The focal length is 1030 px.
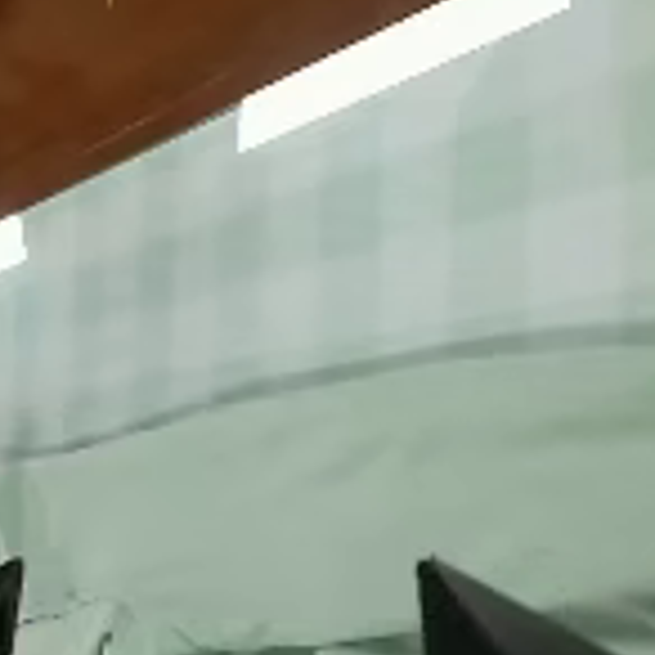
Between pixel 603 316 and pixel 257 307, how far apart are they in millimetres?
189

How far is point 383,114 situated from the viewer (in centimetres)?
47.2

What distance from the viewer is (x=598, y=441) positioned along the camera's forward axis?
36.6 centimetres

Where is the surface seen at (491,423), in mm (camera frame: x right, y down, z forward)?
(62, 37, 399)

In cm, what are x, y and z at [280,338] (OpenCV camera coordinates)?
(-2.3, 0.5, 49.6)

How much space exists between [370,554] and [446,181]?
0.16 m

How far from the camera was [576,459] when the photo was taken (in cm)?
36.8

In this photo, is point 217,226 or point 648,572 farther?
point 217,226

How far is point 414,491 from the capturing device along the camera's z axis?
0.42 meters

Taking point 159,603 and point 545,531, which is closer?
point 545,531

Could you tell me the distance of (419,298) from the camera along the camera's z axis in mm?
438

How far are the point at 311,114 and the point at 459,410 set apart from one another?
0.18m

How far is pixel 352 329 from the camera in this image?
0.46m

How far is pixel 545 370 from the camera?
1.268ft

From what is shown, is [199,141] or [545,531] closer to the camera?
[545,531]

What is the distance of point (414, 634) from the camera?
408mm

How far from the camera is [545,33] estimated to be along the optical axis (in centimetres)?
41.7

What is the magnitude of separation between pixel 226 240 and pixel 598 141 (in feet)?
0.69

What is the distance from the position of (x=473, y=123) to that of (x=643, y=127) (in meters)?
0.08

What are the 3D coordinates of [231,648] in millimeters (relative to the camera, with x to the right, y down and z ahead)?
(-45, 153, 480)

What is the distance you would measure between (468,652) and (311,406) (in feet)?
0.99
